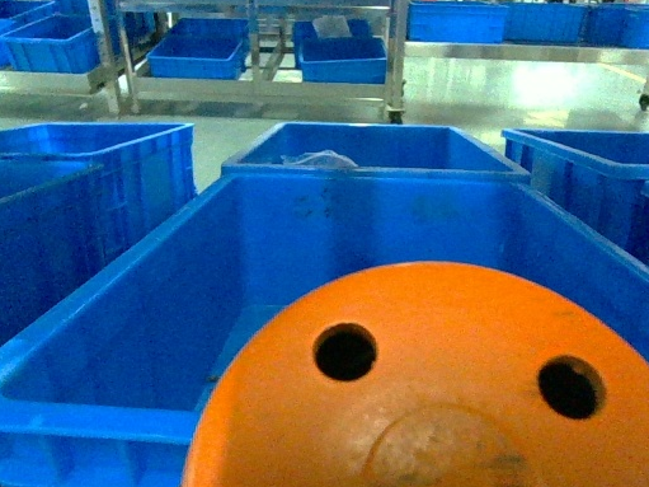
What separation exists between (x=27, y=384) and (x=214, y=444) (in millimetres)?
168

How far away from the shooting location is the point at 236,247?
1.821 feet

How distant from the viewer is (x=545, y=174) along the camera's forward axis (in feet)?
2.635

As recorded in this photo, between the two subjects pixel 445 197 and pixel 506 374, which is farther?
pixel 445 197

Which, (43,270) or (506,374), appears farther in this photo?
(43,270)

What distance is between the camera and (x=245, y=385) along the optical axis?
72 mm

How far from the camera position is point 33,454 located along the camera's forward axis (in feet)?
0.557

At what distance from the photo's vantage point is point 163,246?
34.3 centimetres

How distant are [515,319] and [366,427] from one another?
0.030m

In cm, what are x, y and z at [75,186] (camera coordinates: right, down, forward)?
(-26.2, -6.0, 54.6)

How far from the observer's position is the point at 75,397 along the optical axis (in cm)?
23.3

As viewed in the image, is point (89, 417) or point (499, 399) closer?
point (499, 399)

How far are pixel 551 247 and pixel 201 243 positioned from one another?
0.296m

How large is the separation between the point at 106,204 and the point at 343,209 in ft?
1.067

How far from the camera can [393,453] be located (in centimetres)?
6.2

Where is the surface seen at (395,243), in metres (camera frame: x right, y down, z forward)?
(0.079, 0.001, 0.573)

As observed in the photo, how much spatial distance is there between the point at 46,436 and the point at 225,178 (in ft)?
1.314

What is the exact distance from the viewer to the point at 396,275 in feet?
0.283

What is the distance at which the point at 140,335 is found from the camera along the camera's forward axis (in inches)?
12.00

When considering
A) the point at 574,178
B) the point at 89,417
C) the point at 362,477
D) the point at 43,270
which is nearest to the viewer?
the point at 362,477

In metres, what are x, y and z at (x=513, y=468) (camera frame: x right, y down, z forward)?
(0.023, 0.028, 0.060)

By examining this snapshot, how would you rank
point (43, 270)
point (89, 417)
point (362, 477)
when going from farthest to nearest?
point (43, 270), point (89, 417), point (362, 477)
